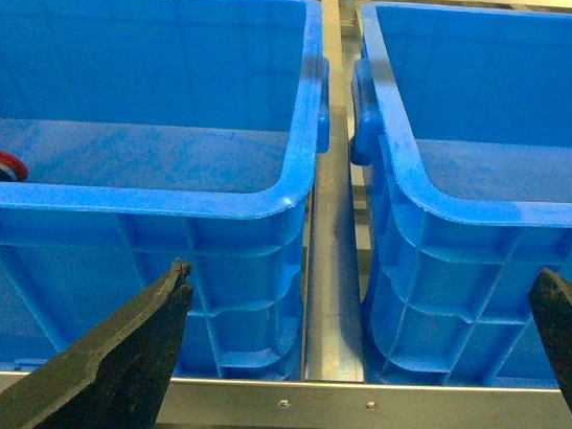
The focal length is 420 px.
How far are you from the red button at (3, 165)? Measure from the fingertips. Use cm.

About 42.6cm from the red button at (3, 165).

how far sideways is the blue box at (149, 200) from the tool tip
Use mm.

Maybe 81mm to the left.

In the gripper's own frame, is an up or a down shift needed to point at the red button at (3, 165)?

It's down.

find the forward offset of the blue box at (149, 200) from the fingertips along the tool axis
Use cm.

Estimated 6.7cm.

